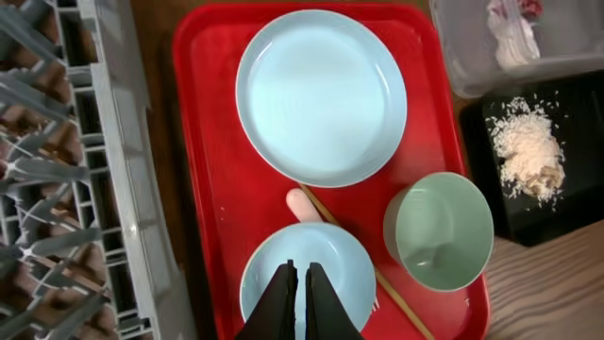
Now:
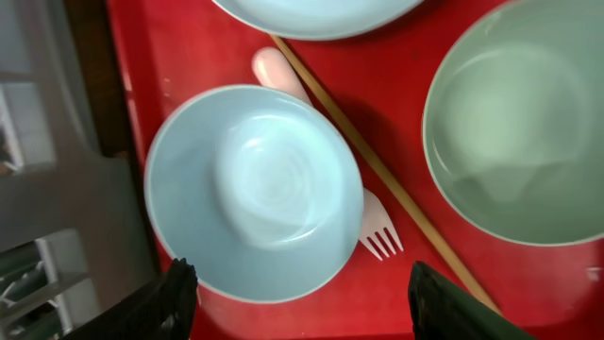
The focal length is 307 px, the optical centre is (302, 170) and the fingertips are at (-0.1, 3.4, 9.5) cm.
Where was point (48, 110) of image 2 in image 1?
[162, 244]
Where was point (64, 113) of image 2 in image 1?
[166, 243]
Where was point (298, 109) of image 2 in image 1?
[324, 228]
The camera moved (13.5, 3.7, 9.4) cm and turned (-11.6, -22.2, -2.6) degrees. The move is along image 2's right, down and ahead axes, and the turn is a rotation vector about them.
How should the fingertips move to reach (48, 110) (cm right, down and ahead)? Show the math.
Match in image 1: (162, 244)
Lens distortion: small
Without the rotation = (162, 244) rotated by (11.6, 22.2, 2.6) degrees = (290, 173)
Disparity in x = 290 - 48 = 242 px
Pixels from centre = 290 - 302 = -12 px
Depth = (focal length * move right - pixels from centre * move ahead) / disparity = (307 * 13.5 - (-12) * 9.4) / 242 = (4144.5 - (-112.8)) / 242 = 4257.3 / 242 = 17.6 cm
Right of the camera ≈ -14.8 cm
Down from the camera ≈ -3.5 cm
Offset = (right, down, depth) - fingertips = (-14.8, -3.5, 17.6) - (-0.1, 3.4, 9.5) = (-14.7, -6.9, 8.1) cm
Between the fingers? no
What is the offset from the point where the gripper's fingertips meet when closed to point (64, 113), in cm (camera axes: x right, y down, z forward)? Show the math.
Match in image 1: (166, 243)
Lens distortion: small
Without the rotation = (166, 243) rotated by (11.6, 22.2, 2.6) degrees = (293, 172)
Disparity in x = 293 - 64 = 229 px
Pixels from centre = 293 - 302 = -9 px
Depth = (focal length * move right - pixels from centre * move ahead) / disparity = (307 * 13.5 - (-9) * 9.4) / 229 = (4144.5 - (-84.6)) / 229 = 4229.1 / 229 = 18.5 cm
Right of the camera ≈ -14.5 cm
Down from the camera ≈ -3.5 cm
Offset = (right, down, depth) - fingertips = (-14.5, -3.5, 18.5) - (-0.1, 3.4, 9.5) = (-14.4, -6.9, 9.0) cm
Between the fingers? no
